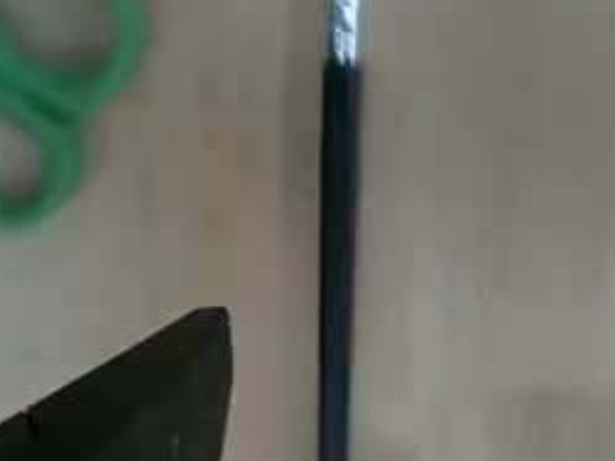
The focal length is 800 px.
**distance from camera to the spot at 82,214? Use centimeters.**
Depth: 14.5 cm.

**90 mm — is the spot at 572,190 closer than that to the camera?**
No

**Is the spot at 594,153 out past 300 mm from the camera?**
No

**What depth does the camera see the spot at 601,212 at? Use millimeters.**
The depth is 130 mm.

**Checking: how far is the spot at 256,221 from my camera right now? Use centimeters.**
Depth: 14.0 cm.

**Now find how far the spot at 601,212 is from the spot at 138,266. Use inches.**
Close to 3.2 in.

